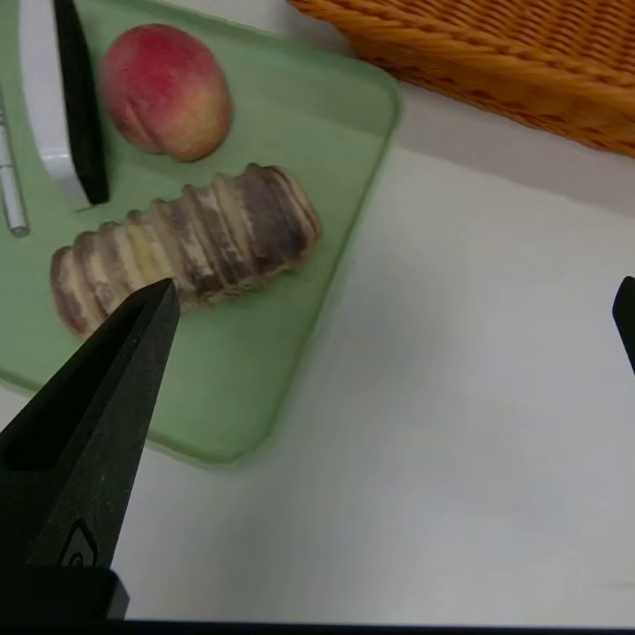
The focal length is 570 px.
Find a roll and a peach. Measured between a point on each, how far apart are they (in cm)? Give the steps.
Roll: at (190, 238), depth ≈ 30.5 cm
Peach: at (164, 88), depth ≈ 30.4 cm
Offset across the image ≈ 8.1 cm
Depth offset = 30.5 - 30.4 = 0.1 cm
Straight-line distance = √(offset across the image² + depth offset²) = √(8.1² + 0.1²) = 8.1 cm
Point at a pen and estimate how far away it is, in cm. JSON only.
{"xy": [1, 142], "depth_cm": 36.5}
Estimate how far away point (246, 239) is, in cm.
30.7
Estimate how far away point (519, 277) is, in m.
0.340
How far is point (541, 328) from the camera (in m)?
0.332
